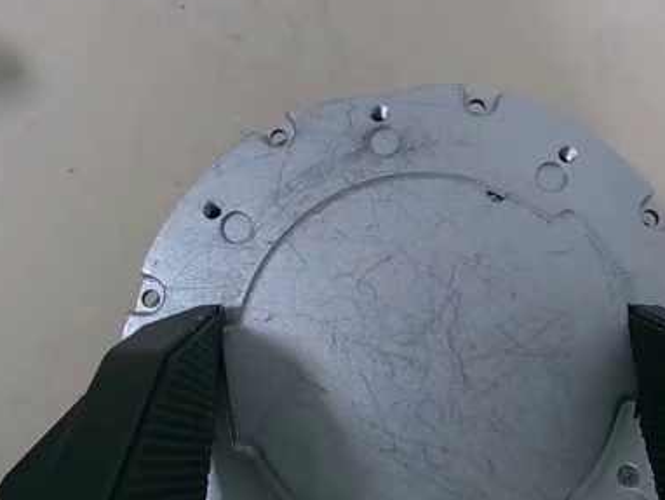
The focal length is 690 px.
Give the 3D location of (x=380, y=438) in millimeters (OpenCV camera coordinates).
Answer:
(6, 25, 92)

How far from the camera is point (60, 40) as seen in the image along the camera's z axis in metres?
0.147

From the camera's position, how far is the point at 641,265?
0.105 m

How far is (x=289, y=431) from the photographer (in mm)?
95

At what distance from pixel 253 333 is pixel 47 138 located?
0.244ft

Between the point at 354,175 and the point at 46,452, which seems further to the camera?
the point at 354,175

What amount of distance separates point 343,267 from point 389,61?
0.226ft

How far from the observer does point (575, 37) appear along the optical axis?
0.499 feet

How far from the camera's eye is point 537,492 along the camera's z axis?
0.094 metres

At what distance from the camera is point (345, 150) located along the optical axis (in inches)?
4.30

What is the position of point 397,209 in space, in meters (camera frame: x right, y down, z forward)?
(0.010, -0.006, 0.103)

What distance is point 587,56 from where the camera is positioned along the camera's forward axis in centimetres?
15.1

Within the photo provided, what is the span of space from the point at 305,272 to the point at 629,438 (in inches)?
2.04

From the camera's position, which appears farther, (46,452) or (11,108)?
(11,108)

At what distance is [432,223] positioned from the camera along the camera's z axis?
0.334 ft

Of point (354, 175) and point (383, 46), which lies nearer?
point (354, 175)

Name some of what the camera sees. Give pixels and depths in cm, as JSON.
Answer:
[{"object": "lid", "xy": [422, 269], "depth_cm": 9.7}]

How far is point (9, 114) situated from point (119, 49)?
0.086ft
